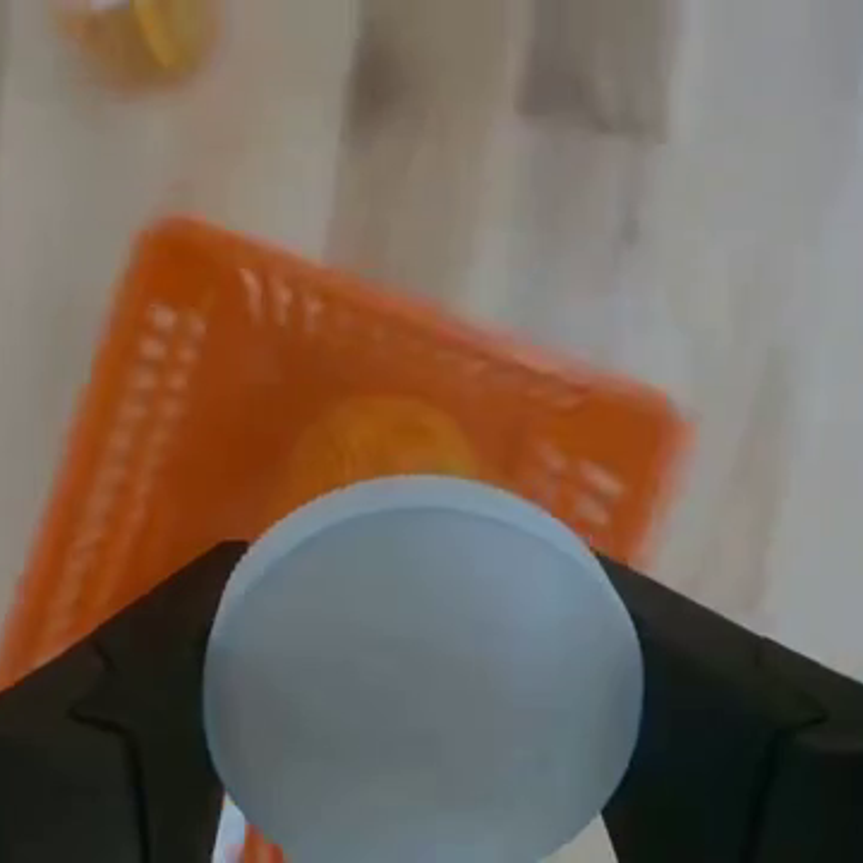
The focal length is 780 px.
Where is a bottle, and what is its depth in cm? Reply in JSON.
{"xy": [169, 39], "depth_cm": 18.8}
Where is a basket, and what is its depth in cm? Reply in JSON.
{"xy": [255, 336], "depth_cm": 20.1}
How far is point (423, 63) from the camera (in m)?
0.195
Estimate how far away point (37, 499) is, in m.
0.209
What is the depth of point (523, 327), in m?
0.203
